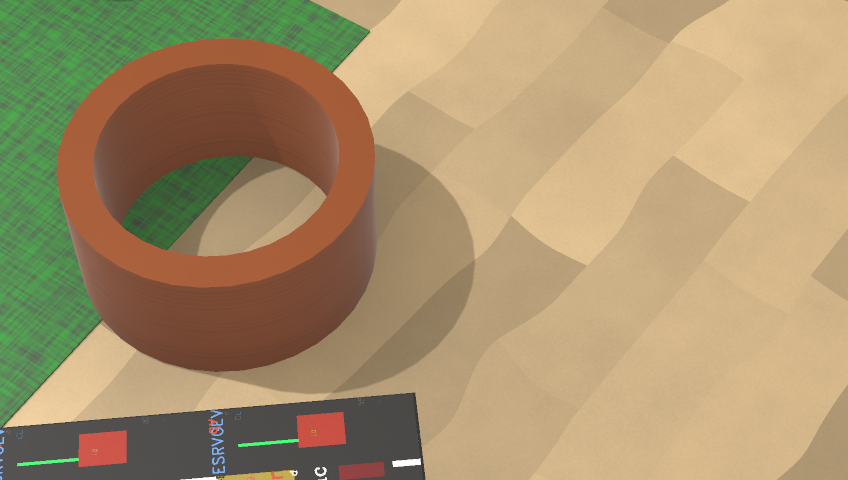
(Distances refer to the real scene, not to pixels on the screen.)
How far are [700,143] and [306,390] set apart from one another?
16.8 centimetres

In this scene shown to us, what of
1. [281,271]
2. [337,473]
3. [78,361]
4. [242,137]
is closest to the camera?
[337,473]

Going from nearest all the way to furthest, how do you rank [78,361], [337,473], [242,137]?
1. [337,473]
2. [78,361]
3. [242,137]

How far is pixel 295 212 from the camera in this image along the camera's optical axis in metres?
0.550

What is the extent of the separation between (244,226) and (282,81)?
0.178ft

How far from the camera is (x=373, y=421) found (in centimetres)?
43.6

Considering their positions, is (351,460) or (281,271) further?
(281,271)

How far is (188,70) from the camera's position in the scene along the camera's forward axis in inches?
20.60

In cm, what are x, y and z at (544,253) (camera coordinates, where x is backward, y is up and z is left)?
(-54.2, -0.5, -4.0)

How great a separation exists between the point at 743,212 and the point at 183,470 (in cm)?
22.5

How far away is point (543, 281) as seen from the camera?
1.755ft

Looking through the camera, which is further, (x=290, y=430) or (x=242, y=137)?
(x=242, y=137)

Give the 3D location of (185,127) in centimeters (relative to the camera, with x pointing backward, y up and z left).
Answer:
(-54.4, 3.8, 8.0)

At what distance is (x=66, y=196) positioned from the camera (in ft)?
1.613

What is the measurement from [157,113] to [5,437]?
139 millimetres

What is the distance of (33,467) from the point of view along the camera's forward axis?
0.427m

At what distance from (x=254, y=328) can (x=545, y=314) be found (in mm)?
97

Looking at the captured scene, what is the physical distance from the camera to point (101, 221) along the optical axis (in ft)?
1.596

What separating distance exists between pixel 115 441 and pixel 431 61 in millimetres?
216

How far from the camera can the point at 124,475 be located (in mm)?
426

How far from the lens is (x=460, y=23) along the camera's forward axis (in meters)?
0.602

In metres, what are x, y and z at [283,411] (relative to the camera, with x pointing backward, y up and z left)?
(-0.438, -0.046, 0.038)
